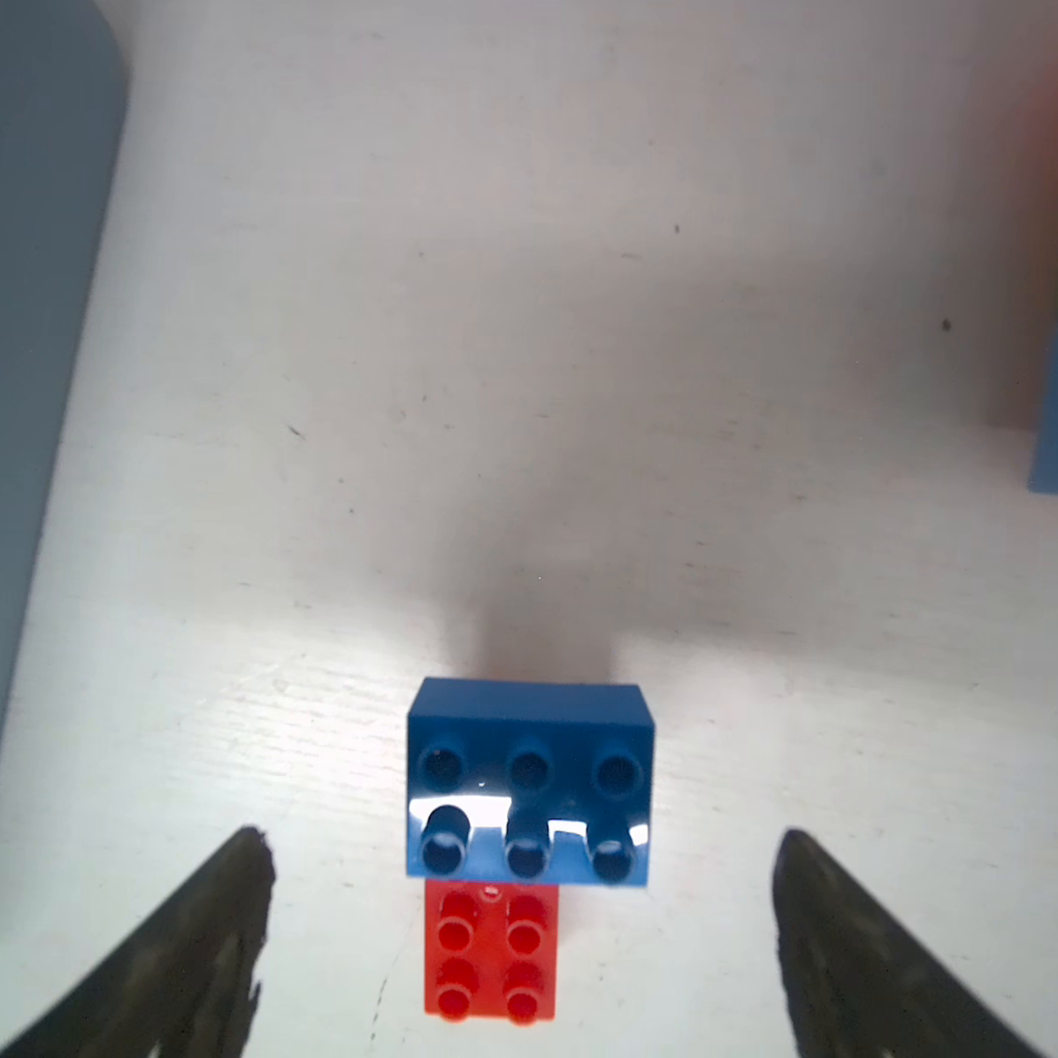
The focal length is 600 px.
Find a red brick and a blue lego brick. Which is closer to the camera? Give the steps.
Red brick: pixel (490, 953), depth ≈ 14.0 cm
Blue lego brick: pixel (528, 786), depth ≈ 11.1 cm
Compare the depths: 11.1 < 14.0
Answer: blue lego brick
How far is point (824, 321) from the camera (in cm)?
13.7
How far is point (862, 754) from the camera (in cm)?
15.0
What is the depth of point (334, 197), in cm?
13.6
